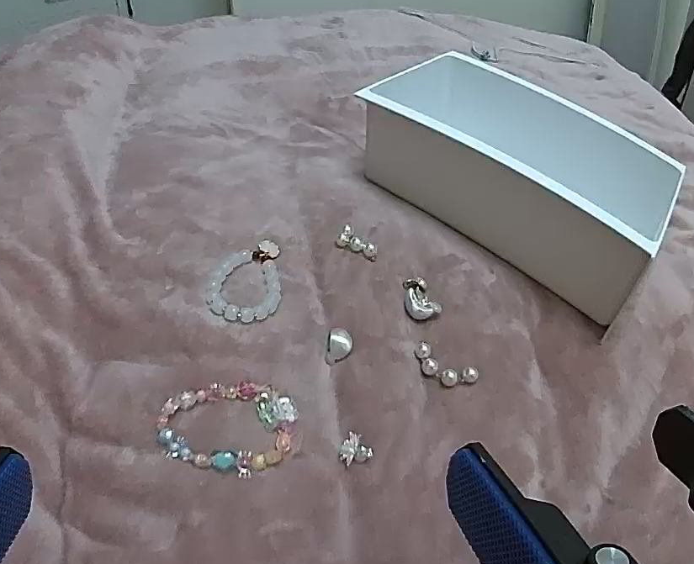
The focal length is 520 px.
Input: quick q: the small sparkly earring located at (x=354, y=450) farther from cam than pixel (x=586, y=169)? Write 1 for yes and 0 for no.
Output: 0
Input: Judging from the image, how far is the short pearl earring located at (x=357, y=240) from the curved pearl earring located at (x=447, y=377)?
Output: around 140 mm
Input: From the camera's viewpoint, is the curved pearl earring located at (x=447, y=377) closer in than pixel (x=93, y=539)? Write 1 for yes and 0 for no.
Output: 0
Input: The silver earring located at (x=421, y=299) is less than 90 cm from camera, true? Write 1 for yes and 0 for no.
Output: 1
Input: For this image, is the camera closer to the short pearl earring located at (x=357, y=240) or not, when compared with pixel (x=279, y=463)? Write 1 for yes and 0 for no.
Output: 0
